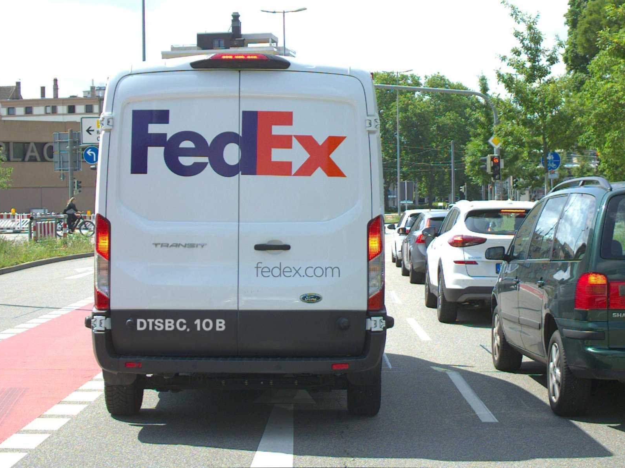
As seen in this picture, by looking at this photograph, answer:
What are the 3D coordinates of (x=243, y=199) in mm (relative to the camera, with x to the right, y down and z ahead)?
(-451, -224, 8714)

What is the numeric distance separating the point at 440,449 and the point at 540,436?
0.97m

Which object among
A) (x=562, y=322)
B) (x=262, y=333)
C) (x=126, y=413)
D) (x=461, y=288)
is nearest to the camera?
(x=262, y=333)

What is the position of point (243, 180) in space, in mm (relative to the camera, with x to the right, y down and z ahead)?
(-449, -345, 8729)

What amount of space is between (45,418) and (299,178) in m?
2.72

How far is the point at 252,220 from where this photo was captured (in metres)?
8.69

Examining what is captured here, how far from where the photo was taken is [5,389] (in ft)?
37.1

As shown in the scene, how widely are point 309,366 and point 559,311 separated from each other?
74.9 inches

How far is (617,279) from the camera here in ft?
29.8

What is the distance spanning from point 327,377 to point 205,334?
33.1 inches

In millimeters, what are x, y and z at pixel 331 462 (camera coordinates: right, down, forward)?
(118, 1401, 8248)

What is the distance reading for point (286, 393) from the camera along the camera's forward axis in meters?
9.70

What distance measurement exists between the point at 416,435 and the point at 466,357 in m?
4.67

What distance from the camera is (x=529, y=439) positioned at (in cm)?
900

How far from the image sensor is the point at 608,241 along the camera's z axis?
915cm

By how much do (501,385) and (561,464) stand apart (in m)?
3.54

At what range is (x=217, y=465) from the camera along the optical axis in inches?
318

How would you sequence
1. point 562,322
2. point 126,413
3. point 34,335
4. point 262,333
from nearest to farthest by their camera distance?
1. point 262,333
2. point 126,413
3. point 562,322
4. point 34,335

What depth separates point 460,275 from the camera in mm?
17444

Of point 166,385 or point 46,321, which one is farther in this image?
point 46,321

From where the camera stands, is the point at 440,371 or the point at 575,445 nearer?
the point at 575,445

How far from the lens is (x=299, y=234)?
8688 millimetres

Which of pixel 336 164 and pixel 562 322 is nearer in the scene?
pixel 336 164
